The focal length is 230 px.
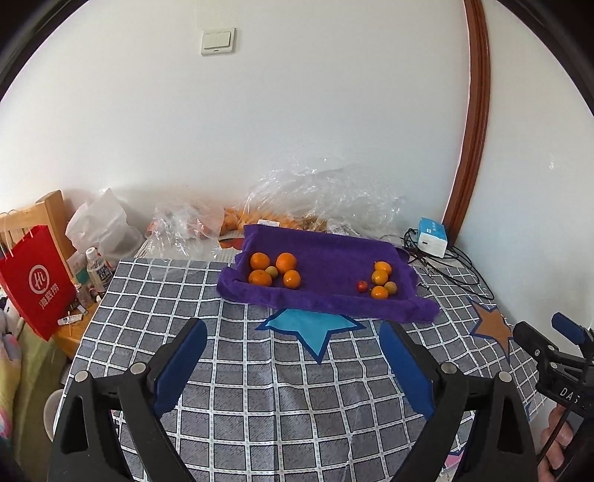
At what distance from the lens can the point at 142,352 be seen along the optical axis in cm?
26.5

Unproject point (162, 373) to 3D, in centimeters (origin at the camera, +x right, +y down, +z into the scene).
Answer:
(-4.7, 4.2, 6.5)

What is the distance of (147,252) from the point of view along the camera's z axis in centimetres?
41.4

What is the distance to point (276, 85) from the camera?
0.459 m

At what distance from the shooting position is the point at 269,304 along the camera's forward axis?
1.230 ft

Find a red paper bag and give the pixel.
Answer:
(37, 282)

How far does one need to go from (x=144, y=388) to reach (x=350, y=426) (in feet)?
0.854

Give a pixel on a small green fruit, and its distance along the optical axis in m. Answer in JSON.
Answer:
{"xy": [272, 272], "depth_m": 0.425}

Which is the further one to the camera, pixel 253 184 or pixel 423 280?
pixel 253 184

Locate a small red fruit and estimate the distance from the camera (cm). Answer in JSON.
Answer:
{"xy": [362, 286], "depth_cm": 41.8}

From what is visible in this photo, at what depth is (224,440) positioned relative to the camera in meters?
0.194

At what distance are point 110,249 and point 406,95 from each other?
95.3 centimetres

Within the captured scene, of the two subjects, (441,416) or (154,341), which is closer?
(441,416)

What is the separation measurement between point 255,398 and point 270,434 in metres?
0.053

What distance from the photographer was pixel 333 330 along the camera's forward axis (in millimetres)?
353

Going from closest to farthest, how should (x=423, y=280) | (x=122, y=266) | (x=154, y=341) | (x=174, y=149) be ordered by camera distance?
(x=154, y=341), (x=122, y=266), (x=423, y=280), (x=174, y=149)

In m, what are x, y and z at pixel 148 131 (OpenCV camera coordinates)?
(-0.413, -0.360, 0.479)

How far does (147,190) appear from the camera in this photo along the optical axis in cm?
57.6

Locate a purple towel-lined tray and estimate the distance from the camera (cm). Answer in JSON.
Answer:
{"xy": [327, 267], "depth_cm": 48.0}

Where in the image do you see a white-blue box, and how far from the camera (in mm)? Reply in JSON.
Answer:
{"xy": [433, 237], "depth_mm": 556}

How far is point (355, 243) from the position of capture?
0.531 metres

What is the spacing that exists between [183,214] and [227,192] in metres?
0.168
